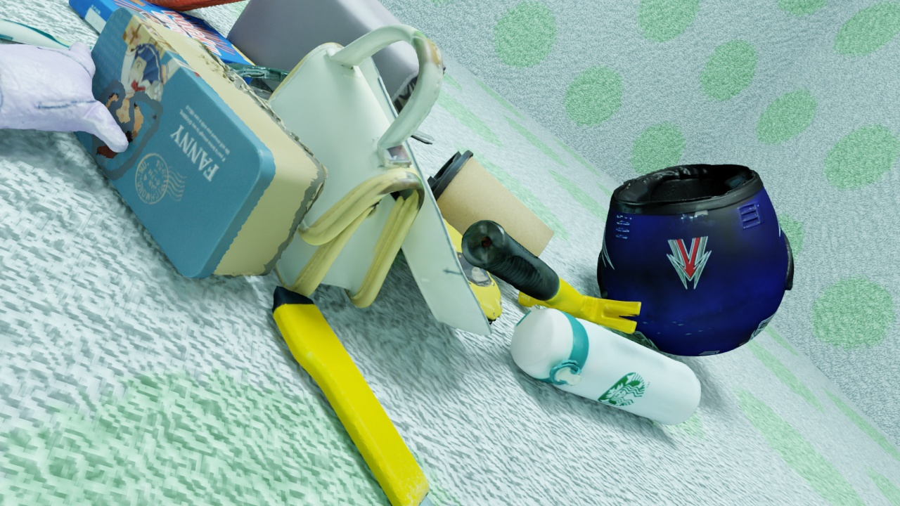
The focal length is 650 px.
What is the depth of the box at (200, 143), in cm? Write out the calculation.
Edge pixels: (95, 44), (281, 253)
Actual size across the view: about 16.5 cm
Apparent size = sqrt((281 - 95)^2 + (253 - 44)^2) = 280 px
Depth = focal length * actual size / apparent size = 650 * 16.5 / 280 = 38.3 cm
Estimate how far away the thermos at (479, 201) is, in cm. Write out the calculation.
Edge pixels: (445, 163), (539, 255)
Actual size across the view: about 14.0 cm
Apparent size = sqrt((539 - 445)^2 + (255 - 163)^2) = 132 px
Depth = focal length * actual size / apparent size = 650 * 14.0 / 132 = 68.9 cm
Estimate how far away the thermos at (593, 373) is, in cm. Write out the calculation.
Edge pixels: (513, 332), (700, 402)
Actual size across the view: about 18.4 cm
Apparent size = sqrt((700 - 513)^2 + (402 - 332)^2) = 200 px
Depth = focal length * actual size / apparent size = 650 * 18.4 / 200 = 59.8 cm
